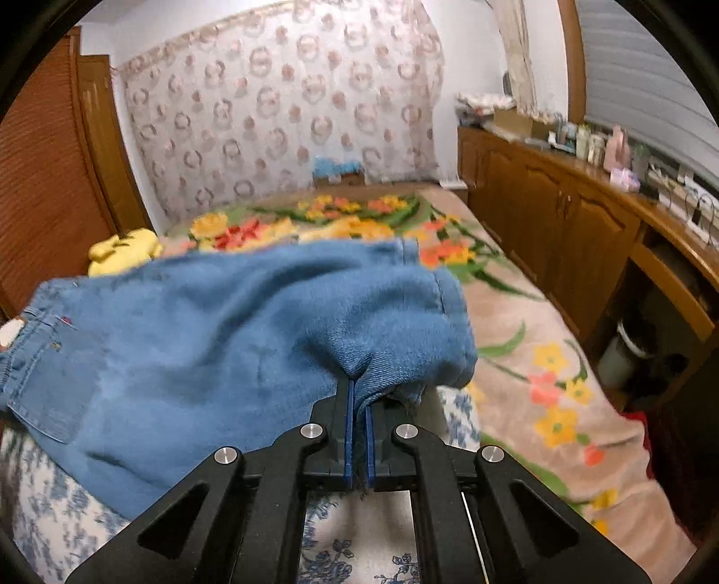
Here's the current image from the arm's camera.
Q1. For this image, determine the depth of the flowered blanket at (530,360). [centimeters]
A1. 48.1 cm

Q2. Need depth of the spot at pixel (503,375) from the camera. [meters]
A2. 0.469 m

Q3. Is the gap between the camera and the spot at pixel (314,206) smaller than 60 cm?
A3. no

